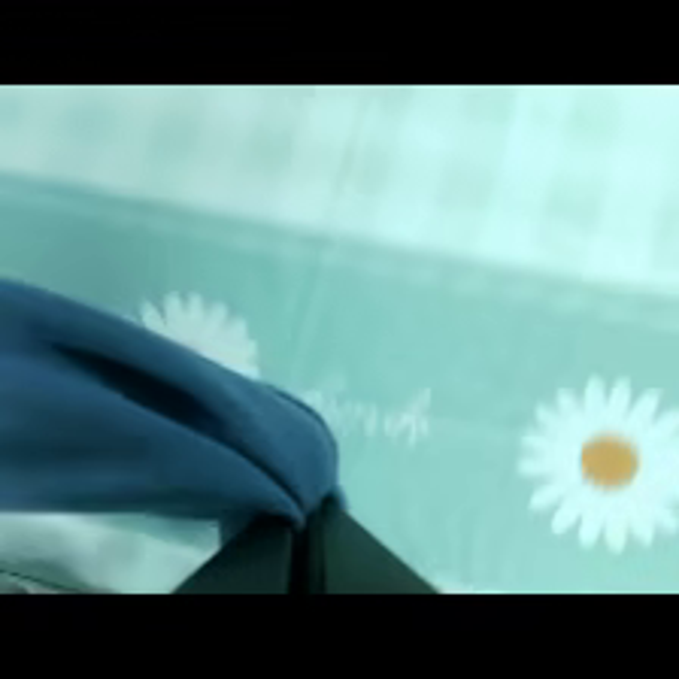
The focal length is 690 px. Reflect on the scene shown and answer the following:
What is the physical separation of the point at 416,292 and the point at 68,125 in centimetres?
32.2

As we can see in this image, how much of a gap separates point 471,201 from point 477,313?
91mm

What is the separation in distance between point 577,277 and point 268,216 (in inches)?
9.54

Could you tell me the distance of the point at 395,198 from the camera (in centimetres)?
55.2

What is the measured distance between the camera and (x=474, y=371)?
1.705ft

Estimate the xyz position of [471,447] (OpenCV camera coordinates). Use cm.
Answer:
(13.0, 5.2, 51.3)

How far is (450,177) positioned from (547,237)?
0.089 metres

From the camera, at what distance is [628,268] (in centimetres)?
51.7

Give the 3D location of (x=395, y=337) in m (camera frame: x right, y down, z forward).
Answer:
(0.077, -0.030, 0.531)

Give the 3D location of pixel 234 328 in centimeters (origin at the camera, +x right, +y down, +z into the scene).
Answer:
(-4.7, -3.8, 54.9)

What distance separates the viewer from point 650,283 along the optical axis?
1.678 ft

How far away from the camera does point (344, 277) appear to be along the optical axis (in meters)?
0.544

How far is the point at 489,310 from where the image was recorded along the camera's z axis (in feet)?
1.724

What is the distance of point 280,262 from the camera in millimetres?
553

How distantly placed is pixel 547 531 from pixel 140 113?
46.0 centimetres

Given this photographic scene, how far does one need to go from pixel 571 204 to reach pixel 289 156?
22.4 centimetres

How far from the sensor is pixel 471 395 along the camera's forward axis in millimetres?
518

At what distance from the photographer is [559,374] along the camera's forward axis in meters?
0.512
